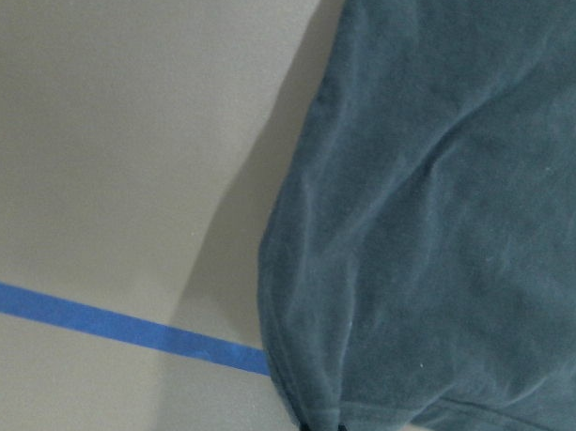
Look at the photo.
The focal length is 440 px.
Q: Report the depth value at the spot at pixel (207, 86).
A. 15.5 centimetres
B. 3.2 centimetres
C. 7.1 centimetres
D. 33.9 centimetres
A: A. 15.5 centimetres
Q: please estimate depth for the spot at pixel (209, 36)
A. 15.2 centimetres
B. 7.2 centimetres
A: A. 15.2 centimetres
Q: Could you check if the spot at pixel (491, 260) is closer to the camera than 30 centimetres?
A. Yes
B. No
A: A. Yes
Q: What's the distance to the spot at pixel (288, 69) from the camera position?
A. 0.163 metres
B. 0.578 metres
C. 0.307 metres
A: A. 0.163 metres
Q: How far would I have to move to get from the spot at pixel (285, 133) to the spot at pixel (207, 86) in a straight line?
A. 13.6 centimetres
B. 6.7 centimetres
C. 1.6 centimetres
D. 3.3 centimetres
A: D. 3.3 centimetres
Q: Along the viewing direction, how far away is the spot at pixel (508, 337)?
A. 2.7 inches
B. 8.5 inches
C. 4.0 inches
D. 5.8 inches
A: B. 8.5 inches
